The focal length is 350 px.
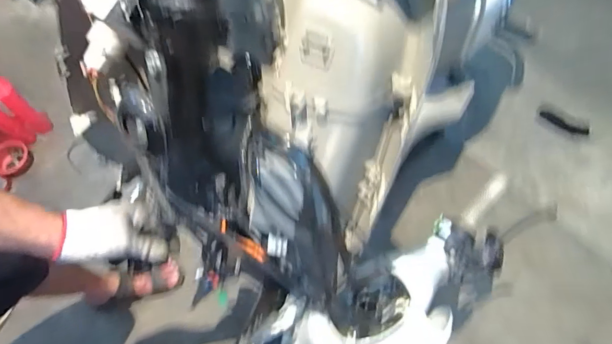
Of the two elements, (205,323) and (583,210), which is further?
(583,210)

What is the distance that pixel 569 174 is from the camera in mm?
1310

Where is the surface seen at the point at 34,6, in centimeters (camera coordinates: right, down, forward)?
(-126.1, -77.2, 162.7)

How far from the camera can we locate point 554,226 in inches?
44.90

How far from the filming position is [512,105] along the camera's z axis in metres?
1.449

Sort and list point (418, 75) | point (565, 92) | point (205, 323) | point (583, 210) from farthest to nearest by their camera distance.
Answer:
point (565, 92)
point (583, 210)
point (205, 323)
point (418, 75)

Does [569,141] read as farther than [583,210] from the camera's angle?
Yes

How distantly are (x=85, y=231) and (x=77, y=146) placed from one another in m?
1.061

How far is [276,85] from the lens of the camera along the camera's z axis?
1.054ft

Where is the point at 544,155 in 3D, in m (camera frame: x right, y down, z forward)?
(0.925, -0.062, 1.353)

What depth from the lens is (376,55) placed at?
0.289m

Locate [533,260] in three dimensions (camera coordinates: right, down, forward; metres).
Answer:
(0.732, 0.284, 1.126)

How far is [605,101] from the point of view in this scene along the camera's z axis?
152.9 cm

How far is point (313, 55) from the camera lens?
0.291 m

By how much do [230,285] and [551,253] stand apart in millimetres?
1014

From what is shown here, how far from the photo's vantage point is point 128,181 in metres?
0.606

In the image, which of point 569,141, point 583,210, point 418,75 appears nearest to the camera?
point 418,75

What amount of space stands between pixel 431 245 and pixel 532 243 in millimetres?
733

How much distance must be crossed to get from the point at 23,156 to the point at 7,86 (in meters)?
0.246

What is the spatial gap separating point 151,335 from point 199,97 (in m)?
0.890

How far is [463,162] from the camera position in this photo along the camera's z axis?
4.196ft

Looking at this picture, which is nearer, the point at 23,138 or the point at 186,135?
the point at 186,135

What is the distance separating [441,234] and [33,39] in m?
1.872
